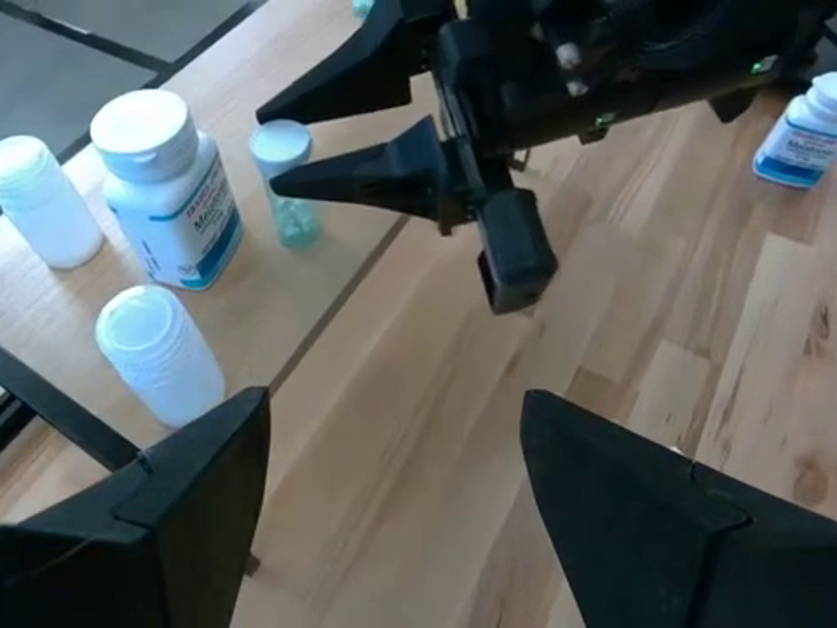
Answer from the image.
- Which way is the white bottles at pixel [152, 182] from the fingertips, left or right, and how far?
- Left by 9.2 centimeters.
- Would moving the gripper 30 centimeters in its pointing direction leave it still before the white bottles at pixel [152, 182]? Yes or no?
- No.
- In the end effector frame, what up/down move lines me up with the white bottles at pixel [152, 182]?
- Up by 3.0 centimeters.
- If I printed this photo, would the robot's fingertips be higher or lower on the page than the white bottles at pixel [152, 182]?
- Lower.
